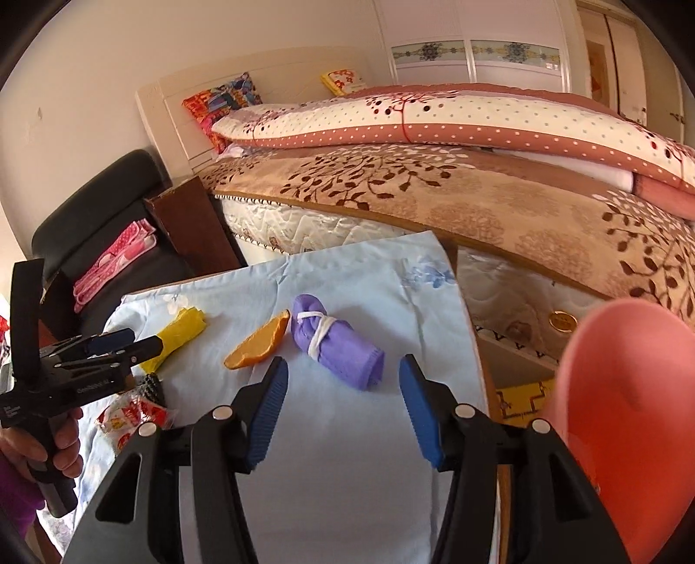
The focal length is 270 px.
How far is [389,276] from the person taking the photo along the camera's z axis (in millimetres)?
240

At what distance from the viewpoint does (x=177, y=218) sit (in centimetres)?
69.7

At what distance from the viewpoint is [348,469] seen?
139 millimetres

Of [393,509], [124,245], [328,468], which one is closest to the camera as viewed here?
[393,509]

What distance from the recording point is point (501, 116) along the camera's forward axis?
1.134 ft

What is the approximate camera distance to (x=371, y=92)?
123.2cm

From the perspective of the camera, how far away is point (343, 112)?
583mm

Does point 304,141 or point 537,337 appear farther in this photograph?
point 304,141

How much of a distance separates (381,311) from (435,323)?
46 mm

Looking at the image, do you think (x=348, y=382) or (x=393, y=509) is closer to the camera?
(x=393, y=509)

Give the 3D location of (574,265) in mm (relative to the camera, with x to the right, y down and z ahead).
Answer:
(261, -33, 222)

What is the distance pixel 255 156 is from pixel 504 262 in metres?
0.889

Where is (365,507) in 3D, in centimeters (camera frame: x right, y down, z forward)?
(1.2, 12.4, 11.8)

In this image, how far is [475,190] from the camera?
0.335 metres

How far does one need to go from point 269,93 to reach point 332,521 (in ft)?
5.723

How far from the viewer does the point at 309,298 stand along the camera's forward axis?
22.3 centimetres

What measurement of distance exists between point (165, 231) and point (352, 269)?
773 millimetres

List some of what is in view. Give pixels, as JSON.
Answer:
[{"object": "pink bin", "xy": [626, 412]}]
